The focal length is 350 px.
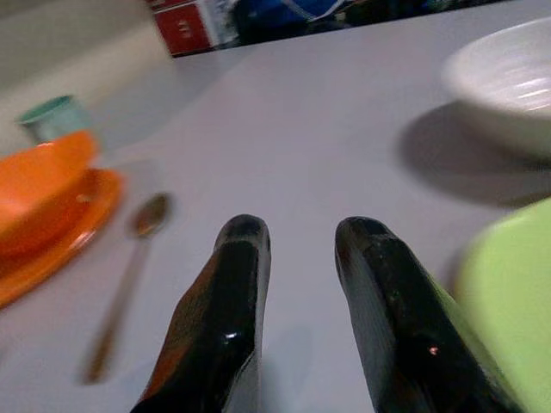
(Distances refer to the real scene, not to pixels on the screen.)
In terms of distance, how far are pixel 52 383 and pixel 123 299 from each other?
0.063 m

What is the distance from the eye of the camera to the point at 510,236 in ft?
0.604

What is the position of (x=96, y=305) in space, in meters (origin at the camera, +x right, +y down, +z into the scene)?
(-0.135, 0.076, 0.260)

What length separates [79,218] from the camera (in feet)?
1.102

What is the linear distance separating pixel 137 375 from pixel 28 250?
0.638 feet

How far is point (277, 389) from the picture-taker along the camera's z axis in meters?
0.175

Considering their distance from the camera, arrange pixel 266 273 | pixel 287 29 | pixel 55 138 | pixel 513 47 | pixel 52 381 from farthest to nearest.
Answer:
pixel 287 29, pixel 55 138, pixel 513 47, pixel 52 381, pixel 266 273

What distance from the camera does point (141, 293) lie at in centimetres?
25.5

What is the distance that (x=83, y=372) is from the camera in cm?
21.8

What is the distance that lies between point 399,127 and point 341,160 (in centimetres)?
6.5

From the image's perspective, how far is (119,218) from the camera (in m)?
0.341

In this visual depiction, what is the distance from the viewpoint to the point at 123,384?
204 millimetres

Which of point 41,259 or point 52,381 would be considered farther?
point 41,259

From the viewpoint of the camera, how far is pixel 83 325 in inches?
9.78

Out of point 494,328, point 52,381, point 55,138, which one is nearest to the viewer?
point 494,328

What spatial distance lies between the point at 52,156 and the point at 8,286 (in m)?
0.162

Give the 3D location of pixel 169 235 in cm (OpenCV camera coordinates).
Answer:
(-9.2, 2.7, 29.7)

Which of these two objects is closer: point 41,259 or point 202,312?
point 202,312

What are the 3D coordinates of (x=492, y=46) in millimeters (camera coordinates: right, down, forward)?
(166, -122, 270)

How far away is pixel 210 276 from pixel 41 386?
0.740ft

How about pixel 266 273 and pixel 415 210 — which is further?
pixel 415 210

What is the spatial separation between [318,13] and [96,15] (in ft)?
1.652

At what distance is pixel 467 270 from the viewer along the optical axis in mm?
181
